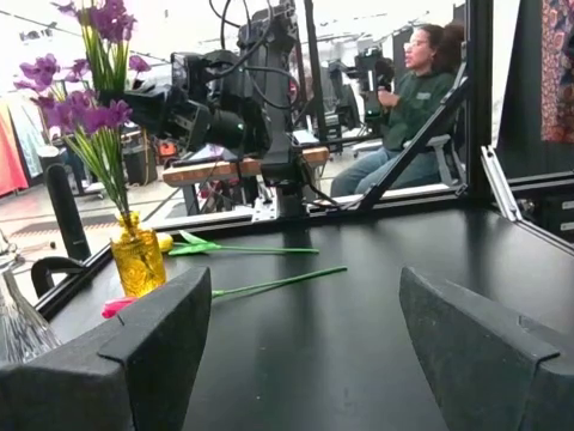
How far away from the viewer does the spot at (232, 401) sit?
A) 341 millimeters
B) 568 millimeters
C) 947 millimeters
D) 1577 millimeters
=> A)
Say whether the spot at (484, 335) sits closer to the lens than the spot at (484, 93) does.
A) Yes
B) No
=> A)
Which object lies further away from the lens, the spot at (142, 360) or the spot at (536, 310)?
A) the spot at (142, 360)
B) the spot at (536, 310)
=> B)
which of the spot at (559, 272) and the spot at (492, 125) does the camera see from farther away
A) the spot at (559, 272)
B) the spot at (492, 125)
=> B)
